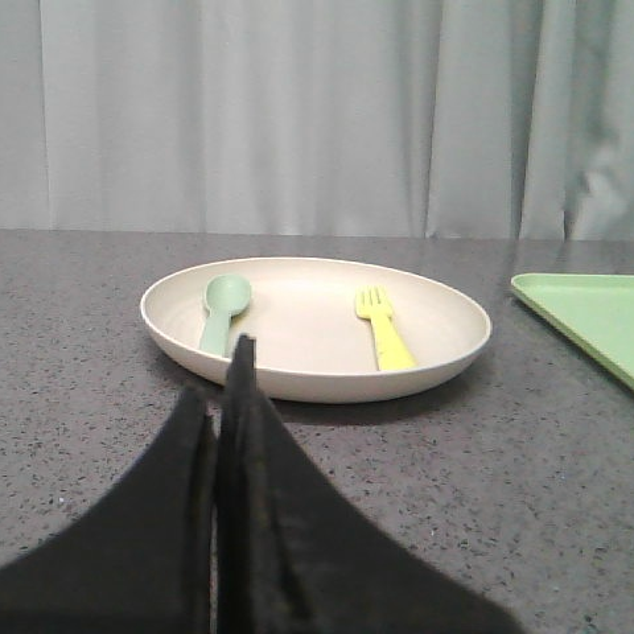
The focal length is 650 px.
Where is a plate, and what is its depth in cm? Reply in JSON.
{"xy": [315, 350], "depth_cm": 43.0}
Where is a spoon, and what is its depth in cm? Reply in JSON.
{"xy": [226, 297], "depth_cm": 48.4}
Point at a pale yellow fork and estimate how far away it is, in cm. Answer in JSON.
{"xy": [374, 307], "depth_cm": 49.0}
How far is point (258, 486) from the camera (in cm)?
8.6
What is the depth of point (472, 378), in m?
0.40
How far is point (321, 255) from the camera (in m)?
0.69
